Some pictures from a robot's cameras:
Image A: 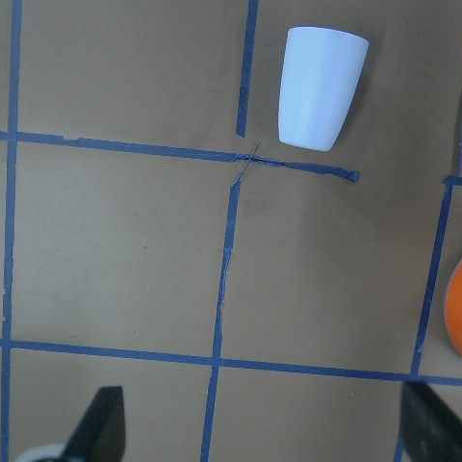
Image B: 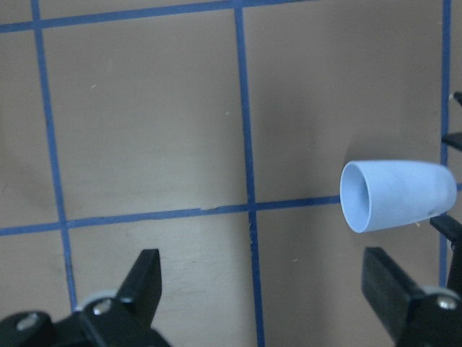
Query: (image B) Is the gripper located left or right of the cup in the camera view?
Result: left
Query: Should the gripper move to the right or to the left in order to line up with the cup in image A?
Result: right
